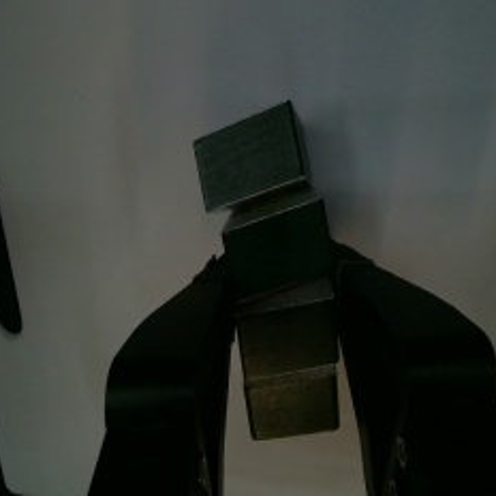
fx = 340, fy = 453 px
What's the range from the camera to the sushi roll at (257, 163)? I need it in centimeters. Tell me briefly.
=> The sushi roll at (257, 163) sits 11.1 cm from the camera.
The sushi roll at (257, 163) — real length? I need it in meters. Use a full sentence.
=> Along its longest axis, the sushi roll at (257, 163) measures 0.035 m.
